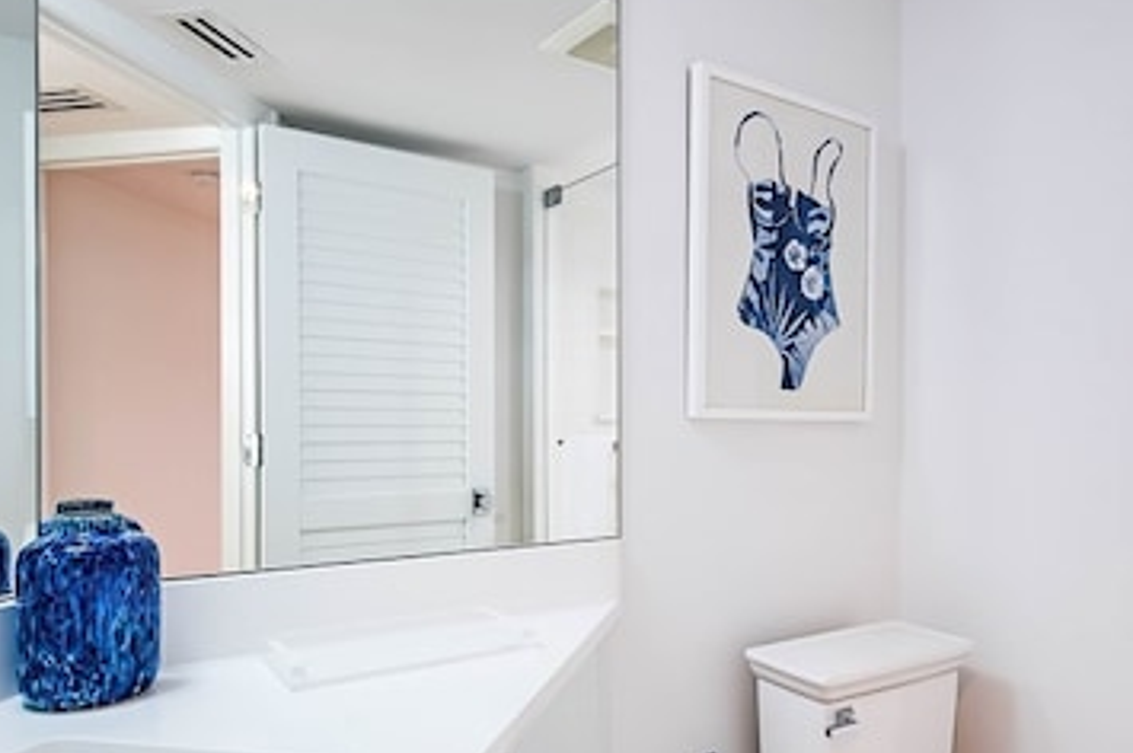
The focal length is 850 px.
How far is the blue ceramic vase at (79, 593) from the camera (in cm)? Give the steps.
Edges: (87, 499), (87, 709)
Real size ~ 22.5 cm
Size in pixels = 709 - 499 = 210 px
Depth = focal length * real size / size in pixels = 850 * 22.5 / 210 = 91.1 cm
